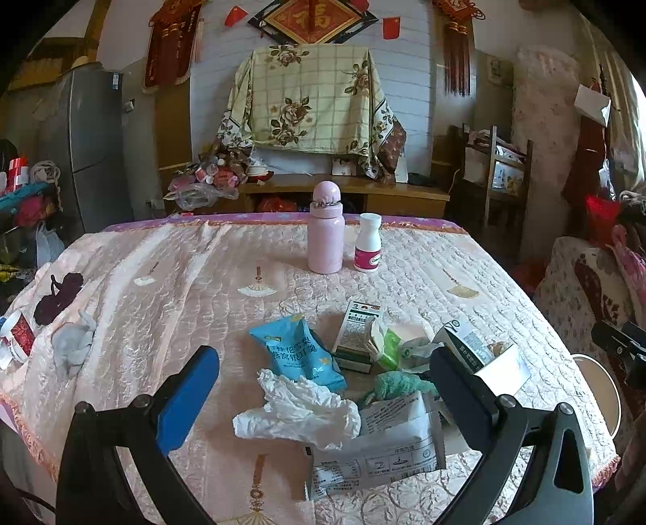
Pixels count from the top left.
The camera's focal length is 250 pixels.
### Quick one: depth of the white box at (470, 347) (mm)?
226 millimeters

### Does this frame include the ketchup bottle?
no

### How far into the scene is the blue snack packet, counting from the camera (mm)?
285 millimeters

